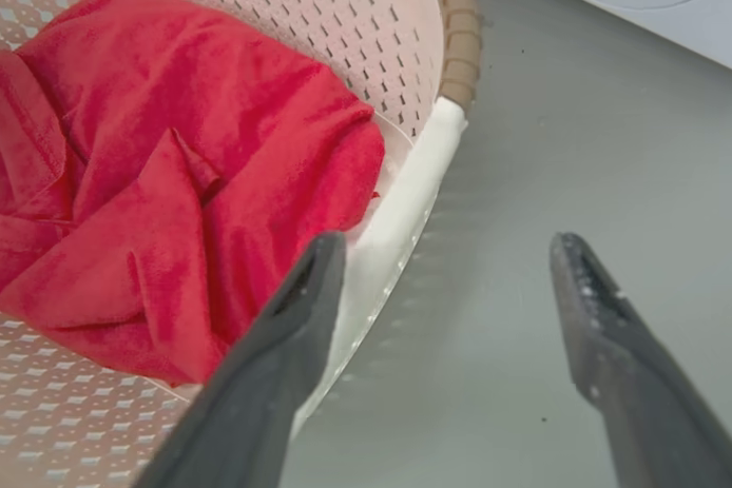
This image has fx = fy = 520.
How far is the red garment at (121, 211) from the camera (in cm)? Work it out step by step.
Real size ≈ 20.6 cm
Edge pixels: (56, 340), (223, 14)
Size in the image = √((223 − 56)² + (340 − 14)²) = 366 px
Distance = focal length × real size / size in the image = 520 × 20.6 / 366 = 29.3 cm
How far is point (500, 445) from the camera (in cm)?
29.8
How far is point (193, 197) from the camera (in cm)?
26.1
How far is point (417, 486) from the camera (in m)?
0.294
